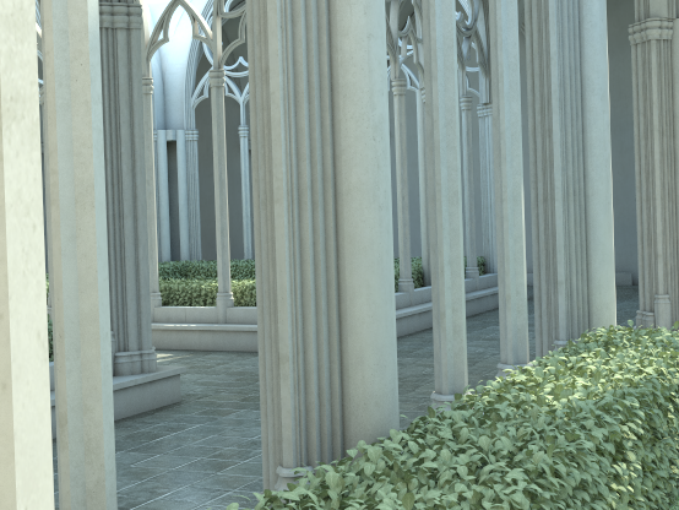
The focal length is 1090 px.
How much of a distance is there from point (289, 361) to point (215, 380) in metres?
8.23

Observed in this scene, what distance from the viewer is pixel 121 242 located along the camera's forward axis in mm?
10853

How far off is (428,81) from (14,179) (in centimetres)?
583

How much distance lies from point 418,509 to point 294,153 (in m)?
1.65

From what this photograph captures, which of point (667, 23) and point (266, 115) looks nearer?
point (266, 115)

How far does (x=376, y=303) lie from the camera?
4704 millimetres

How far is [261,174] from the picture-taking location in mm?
4849

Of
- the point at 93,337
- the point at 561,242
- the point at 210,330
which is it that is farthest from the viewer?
the point at 210,330

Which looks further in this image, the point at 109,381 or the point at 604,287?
the point at 604,287

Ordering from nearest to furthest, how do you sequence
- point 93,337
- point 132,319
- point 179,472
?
point 93,337
point 179,472
point 132,319

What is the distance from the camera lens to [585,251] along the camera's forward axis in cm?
884

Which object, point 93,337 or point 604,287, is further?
point 604,287

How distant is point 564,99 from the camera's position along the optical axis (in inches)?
345

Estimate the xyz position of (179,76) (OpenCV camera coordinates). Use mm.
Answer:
(-3907, -4356, 26390)

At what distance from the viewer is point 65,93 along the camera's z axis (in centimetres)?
332

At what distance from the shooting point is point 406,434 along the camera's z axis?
4667 millimetres

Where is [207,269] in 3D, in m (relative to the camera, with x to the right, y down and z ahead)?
(-3.04, 0.32, 25.06)

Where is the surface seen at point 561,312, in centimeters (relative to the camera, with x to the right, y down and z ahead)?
(179, 46, 877)

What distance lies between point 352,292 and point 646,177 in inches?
363

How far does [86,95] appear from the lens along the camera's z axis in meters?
3.34

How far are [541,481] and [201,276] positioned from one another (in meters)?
21.1

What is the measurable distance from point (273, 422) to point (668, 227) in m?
9.14

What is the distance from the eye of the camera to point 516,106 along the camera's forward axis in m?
7.47
